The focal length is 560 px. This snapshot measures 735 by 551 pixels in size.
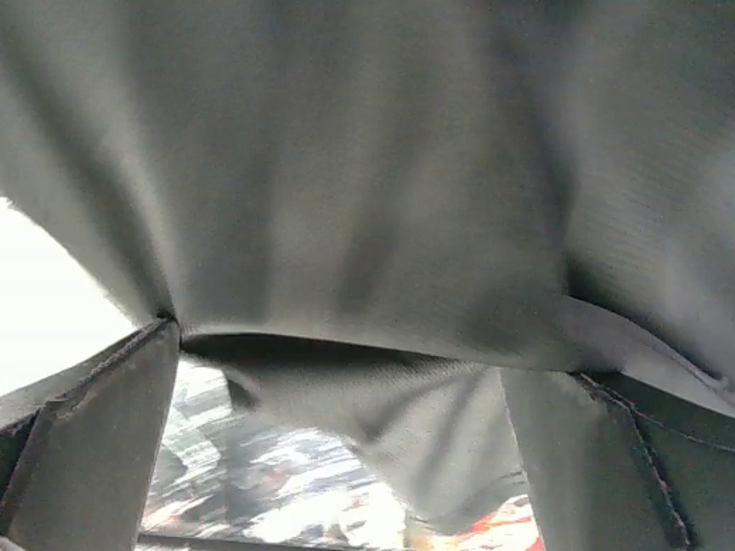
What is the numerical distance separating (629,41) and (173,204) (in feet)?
0.327

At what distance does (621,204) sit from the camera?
0.119m

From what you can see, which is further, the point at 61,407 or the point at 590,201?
the point at 590,201

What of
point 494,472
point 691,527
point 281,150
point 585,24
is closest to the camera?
point 691,527

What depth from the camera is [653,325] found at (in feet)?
0.447

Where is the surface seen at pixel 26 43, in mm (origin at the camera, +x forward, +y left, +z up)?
(106, 69, 47)

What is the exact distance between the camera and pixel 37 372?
0.179 m

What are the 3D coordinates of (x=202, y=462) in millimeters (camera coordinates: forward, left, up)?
(223, 67, -76)

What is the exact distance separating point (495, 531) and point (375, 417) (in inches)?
4.84

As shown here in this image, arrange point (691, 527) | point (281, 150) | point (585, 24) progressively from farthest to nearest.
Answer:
point (281, 150) → point (585, 24) → point (691, 527)

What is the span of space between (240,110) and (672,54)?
82 millimetres

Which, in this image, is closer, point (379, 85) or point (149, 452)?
point (379, 85)

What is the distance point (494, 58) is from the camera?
0.102 metres

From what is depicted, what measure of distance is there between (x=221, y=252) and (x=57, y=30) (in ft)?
0.192

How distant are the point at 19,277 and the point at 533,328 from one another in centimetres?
13.5

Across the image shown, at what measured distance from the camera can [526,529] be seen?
25.6cm

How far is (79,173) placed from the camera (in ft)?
0.409

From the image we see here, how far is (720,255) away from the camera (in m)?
0.126

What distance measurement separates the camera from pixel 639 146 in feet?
0.368

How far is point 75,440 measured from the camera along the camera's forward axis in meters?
0.091

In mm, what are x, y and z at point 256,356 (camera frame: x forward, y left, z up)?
(164, 33, -24)

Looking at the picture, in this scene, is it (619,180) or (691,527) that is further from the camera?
(619,180)

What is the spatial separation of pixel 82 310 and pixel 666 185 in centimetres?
15.2
